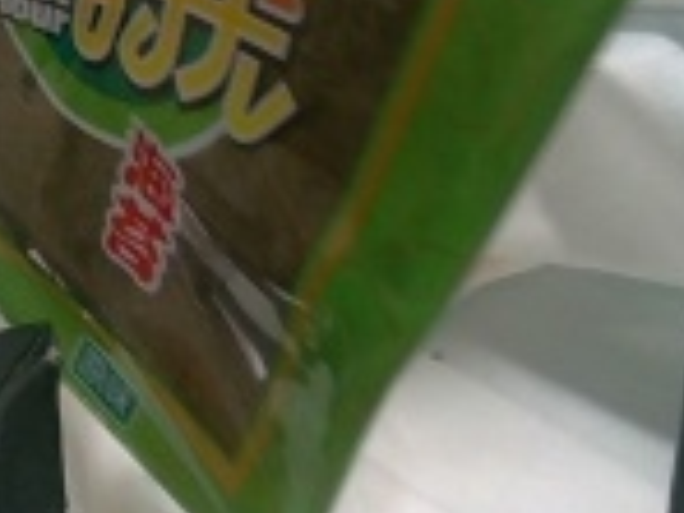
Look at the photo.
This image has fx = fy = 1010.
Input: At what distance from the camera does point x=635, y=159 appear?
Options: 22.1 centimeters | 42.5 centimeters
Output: 22.1 centimeters
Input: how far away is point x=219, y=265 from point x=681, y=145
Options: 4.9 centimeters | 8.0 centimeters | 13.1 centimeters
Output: 13.1 centimeters
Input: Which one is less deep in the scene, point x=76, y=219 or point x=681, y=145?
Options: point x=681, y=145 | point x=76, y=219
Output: point x=76, y=219
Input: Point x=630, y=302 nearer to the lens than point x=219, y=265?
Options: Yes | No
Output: No
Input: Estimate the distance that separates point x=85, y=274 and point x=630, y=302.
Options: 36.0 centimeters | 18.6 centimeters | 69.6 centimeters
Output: 18.6 centimeters
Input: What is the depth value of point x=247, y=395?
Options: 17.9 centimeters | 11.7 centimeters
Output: 11.7 centimeters
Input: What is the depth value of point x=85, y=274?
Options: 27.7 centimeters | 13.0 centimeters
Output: 13.0 centimeters
